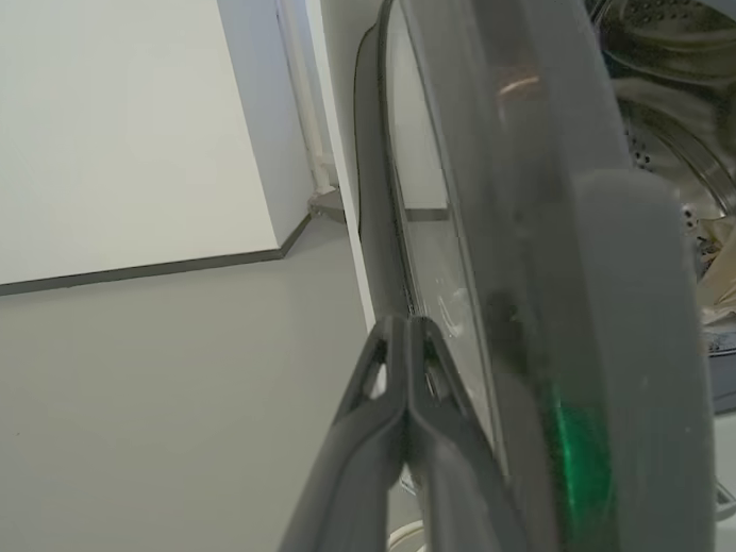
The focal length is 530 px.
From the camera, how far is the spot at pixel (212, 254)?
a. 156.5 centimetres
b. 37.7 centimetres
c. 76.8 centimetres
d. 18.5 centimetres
a. 156.5 centimetres
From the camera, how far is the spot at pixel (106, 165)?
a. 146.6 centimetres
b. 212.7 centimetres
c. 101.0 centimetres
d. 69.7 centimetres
a. 146.6 centimetres
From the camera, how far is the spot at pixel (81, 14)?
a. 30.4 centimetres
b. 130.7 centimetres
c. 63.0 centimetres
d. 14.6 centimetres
b. 130.7 centimetres
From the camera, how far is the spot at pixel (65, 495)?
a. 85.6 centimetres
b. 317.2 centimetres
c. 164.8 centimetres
a. 85.6 centimetres
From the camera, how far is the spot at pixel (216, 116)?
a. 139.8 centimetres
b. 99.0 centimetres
a. 139.8 centimetres
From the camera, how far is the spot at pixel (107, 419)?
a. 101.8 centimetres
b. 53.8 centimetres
a. 101.8 centimetres
